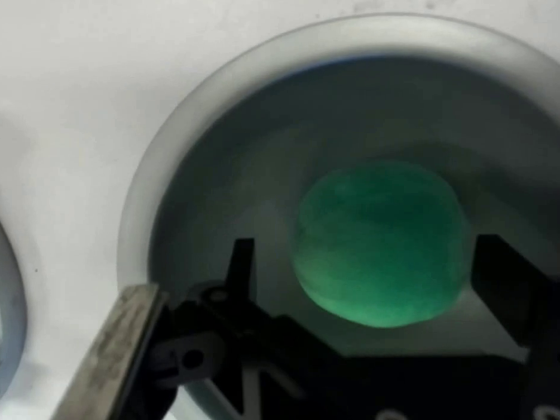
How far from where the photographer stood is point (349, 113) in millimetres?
139

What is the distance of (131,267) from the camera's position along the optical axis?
0.149 metres

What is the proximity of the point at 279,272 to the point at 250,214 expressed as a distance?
2.3cm

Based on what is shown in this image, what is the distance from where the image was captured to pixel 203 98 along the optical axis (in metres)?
0.138

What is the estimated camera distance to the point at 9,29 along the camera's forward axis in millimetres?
147

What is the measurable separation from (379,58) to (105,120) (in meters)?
0.092

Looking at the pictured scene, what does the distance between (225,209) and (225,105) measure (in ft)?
0.115

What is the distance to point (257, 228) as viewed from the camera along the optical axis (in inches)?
6.00

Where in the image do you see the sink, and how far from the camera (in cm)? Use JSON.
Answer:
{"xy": [397, 33], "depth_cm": 12.8}

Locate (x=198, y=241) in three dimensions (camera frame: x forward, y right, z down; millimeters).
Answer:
(151, -28, 11)

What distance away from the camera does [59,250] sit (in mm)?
163

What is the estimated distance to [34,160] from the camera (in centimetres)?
15.6

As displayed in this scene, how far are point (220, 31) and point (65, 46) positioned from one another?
0.171 ft

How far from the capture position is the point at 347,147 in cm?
14.2

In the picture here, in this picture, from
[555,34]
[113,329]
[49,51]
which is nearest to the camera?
[113,329]

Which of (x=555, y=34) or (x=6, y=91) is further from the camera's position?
(x=6, y=91)

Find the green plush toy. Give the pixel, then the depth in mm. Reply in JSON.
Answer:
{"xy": [382, 242], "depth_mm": 132}

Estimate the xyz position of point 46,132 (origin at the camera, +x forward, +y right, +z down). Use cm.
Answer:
(15.4, -8.1, -2.7)

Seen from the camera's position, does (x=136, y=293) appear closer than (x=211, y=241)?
Yes
